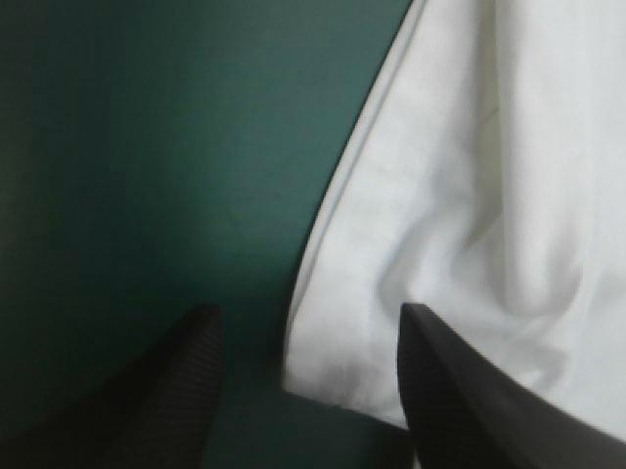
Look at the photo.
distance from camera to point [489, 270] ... 6.2 in.
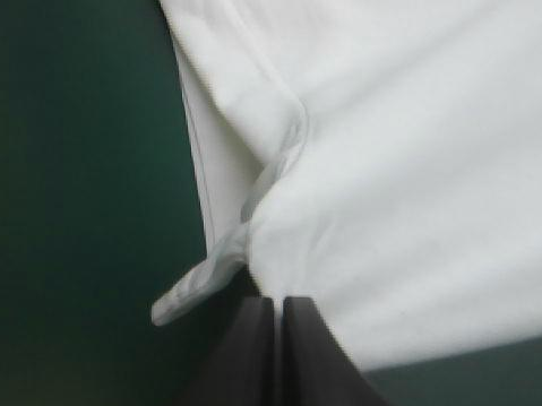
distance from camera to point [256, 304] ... 4.4 in.
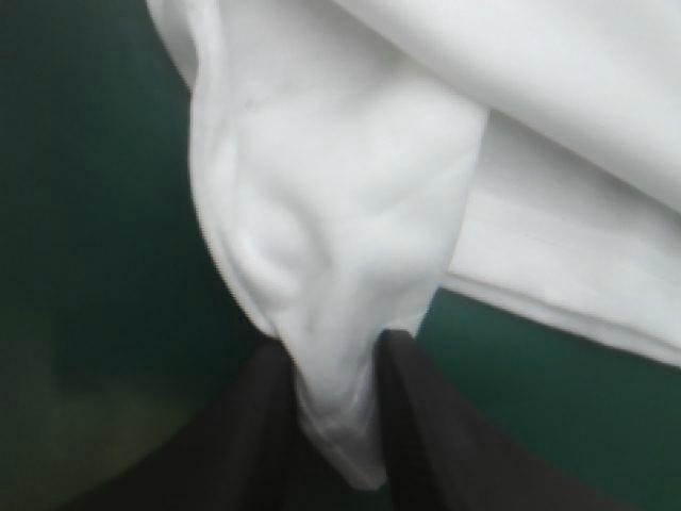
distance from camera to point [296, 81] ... 4.1 in.
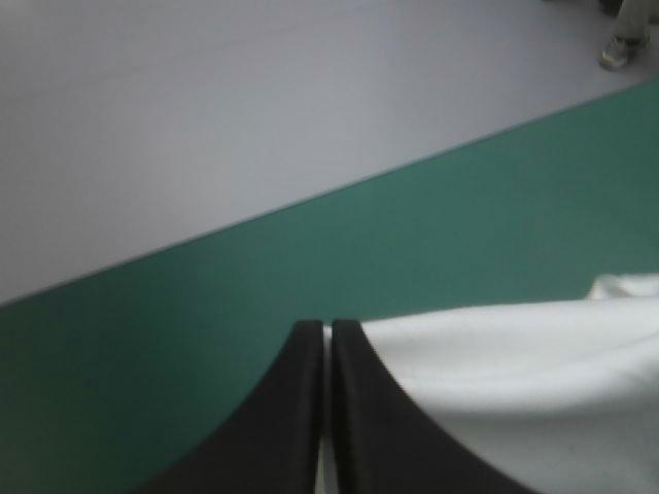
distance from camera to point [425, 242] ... 21.1 in.
